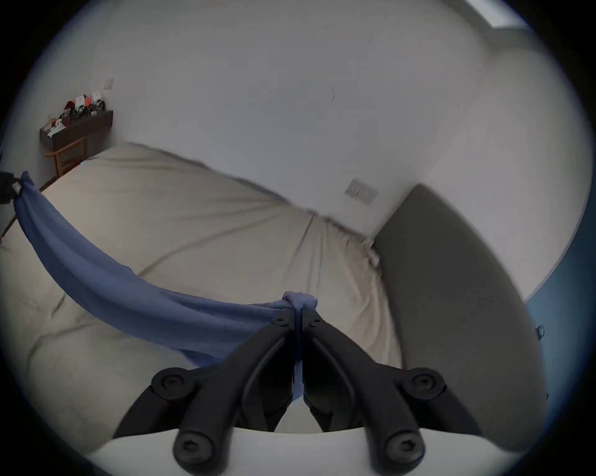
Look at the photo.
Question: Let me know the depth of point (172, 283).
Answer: 0.406 meters

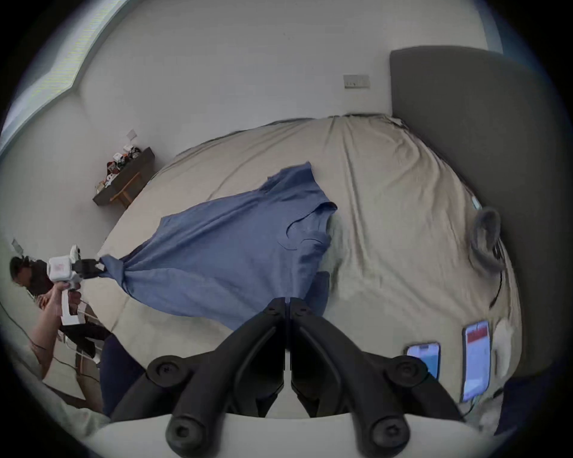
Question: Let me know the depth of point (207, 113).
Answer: 1.083 meters

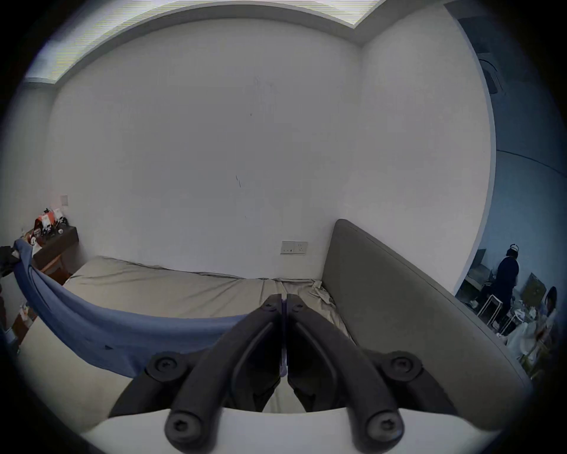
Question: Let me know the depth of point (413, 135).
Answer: 0.498 meters

